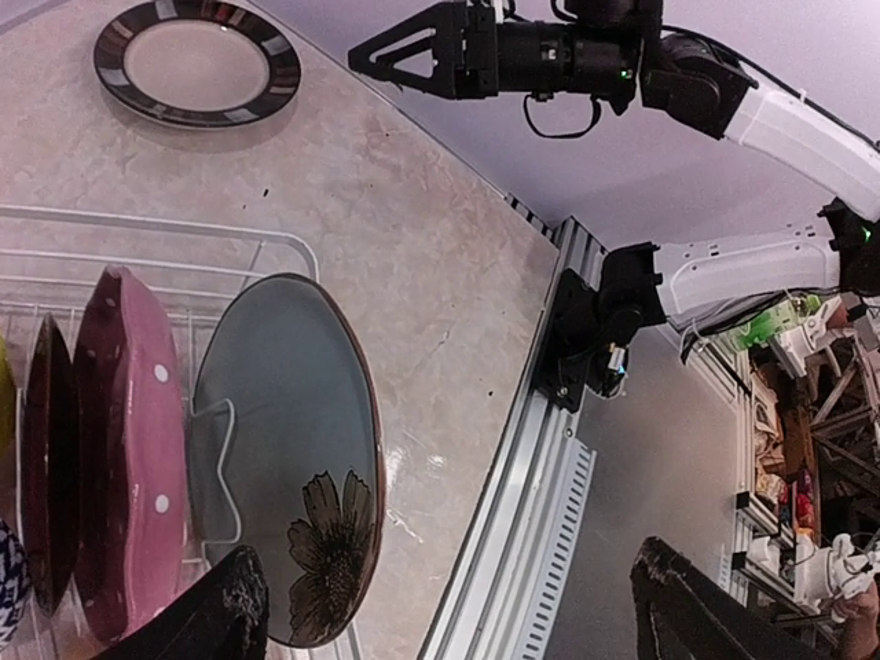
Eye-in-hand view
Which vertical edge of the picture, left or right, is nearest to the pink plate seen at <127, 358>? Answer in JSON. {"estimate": "left"}
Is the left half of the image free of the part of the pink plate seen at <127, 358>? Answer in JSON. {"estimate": "no"}
